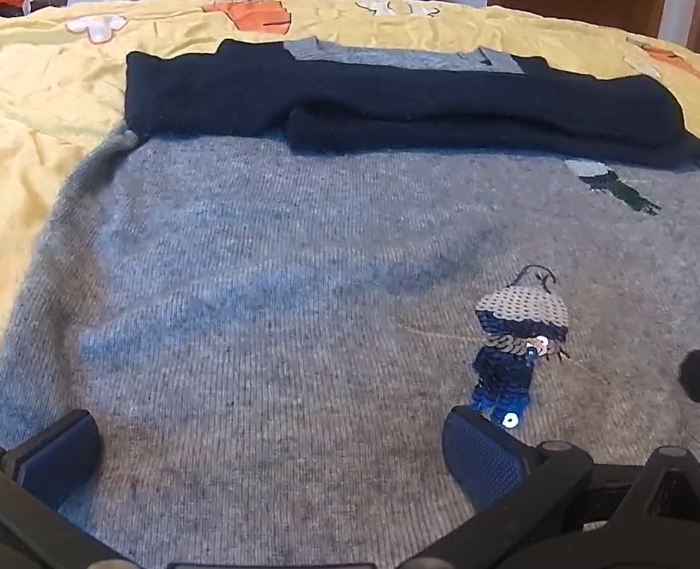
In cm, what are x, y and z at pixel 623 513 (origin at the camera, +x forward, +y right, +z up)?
(7.1, 4.4, -3.5)

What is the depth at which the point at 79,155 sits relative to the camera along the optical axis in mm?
259

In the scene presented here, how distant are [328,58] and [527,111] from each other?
171mm

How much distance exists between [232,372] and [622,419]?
0.416 ft

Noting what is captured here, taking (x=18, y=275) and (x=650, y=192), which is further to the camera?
(x=650, y=192)

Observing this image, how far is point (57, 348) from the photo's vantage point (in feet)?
0.490

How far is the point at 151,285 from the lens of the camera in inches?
7.15

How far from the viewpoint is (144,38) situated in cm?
40.7

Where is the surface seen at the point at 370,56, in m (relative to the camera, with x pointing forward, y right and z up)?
(0.414, 0.021, 0.187)

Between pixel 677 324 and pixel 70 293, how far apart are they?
9.36 inches

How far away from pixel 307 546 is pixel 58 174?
8.36 inches

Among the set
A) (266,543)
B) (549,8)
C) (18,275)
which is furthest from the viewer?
(549,8)

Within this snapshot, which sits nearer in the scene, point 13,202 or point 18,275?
point 18,275

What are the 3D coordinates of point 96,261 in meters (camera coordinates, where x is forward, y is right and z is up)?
(0.187, -0.096, 0.009)

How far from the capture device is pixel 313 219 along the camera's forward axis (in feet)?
0.717

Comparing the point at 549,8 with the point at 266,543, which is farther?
the point at 549,8

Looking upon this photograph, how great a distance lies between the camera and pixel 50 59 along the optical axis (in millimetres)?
371

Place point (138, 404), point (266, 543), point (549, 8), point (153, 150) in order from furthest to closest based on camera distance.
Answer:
point (549, 8) > point (153, 150) > point (138, 404) > point (266, 543)

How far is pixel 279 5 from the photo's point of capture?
0.540 meters

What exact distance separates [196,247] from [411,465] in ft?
0.371

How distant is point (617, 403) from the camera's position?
0.527 ft

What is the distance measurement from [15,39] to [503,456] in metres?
0.536

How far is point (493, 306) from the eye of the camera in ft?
0.630
